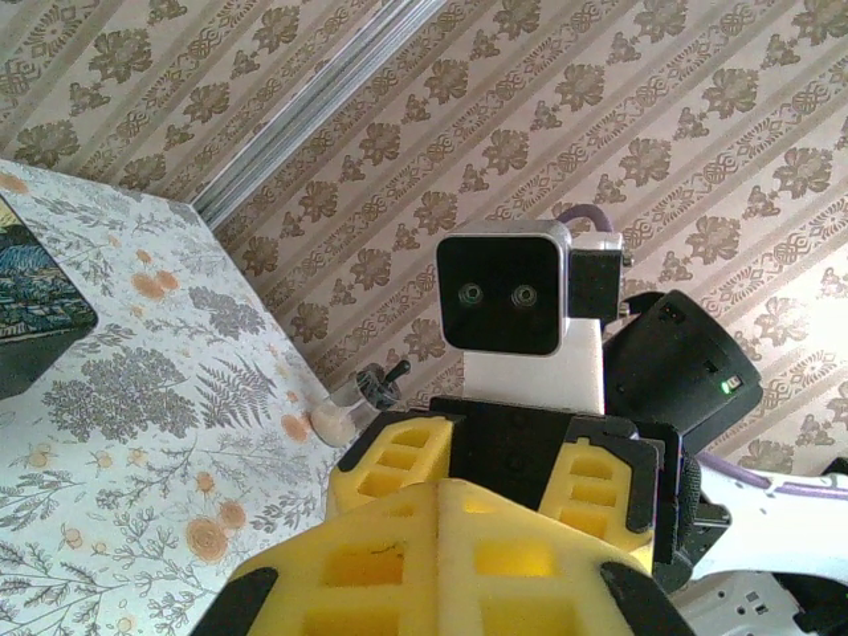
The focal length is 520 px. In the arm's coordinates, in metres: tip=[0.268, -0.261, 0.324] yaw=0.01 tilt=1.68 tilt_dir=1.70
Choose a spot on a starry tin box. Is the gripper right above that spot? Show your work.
Starry tin box: pixel (45, 314)
Where the gripper would land: below the image
Error right in the image ≈ -0.152 m
Error up in the image ≈ 0.245 m
Image right, in the arm's axes = (cos(yaw), sin(yaw)) = (cos(0.01), sin(0.01)) = (1.000, 0.010)
Image up, in the arm's axes = (-sin(yaw), cos(yaw)) = (-0.010, 1.000)
Move = error right × image right + error up × image up = -0.152 × (1.000, 0.010) + 0.245 × (-0.010, 1.000) = (-0.154, 0.243) m
Target = tip + move = (0.268, -0.261) + (-0.154, 0.243) = (0.114, -0.018) m
Length of the move = √((-0.154)² + 0.243²) = 0.288 m
Lined up (within 0.02 m)? 0.288 ≥ 0.02, so no
